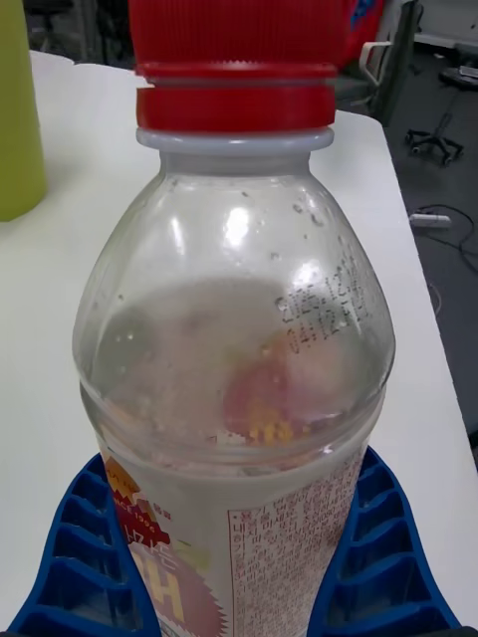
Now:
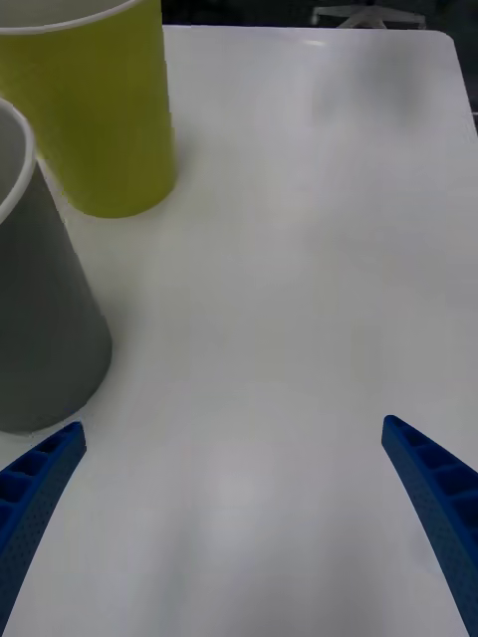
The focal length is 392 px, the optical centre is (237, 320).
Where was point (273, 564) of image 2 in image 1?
out of view
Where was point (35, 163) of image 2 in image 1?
out of view
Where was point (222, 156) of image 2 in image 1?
[112, 185]
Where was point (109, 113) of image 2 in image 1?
out of view
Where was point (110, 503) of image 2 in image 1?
out of view
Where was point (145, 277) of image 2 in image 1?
out of view
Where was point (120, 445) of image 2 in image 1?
out of view
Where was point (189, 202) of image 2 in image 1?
[50, 227]
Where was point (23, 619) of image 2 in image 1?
out of view
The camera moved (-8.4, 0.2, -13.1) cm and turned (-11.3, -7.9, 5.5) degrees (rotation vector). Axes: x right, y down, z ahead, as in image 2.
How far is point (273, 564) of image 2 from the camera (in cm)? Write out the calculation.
Same point in image 1: out of view, so can't triangulate
Depth ≈ 30.8 cm
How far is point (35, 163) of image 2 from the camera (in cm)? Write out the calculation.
Same point in image 1: out of view, so can't triangulate
Depth ≈ 22.8 cm
